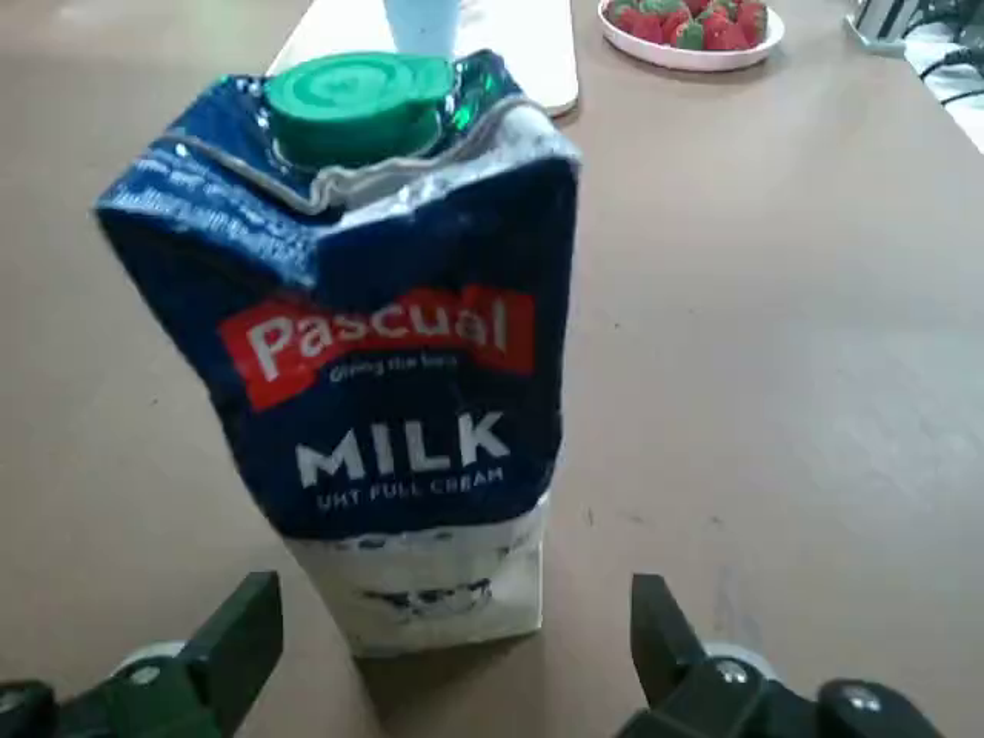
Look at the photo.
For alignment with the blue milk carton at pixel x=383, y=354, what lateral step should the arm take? Approximately 1 cm to the left.
